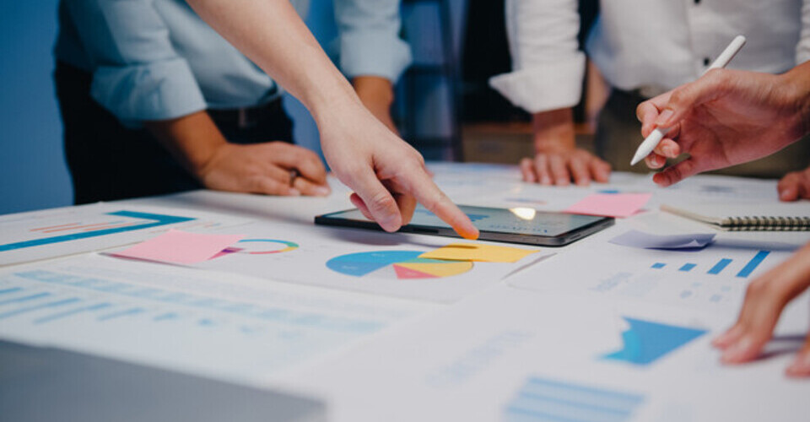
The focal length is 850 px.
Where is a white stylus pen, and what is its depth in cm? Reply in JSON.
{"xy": [662, 132], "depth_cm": 69.0}
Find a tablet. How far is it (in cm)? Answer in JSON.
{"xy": [489, 225], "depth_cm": 71.8}
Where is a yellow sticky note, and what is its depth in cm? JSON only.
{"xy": [477, 253], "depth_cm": 63.8}
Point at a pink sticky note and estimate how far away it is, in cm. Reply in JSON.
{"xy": [180, 246], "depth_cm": 64.8}
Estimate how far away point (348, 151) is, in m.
0.685
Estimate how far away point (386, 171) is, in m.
0.689
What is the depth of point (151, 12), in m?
0.976
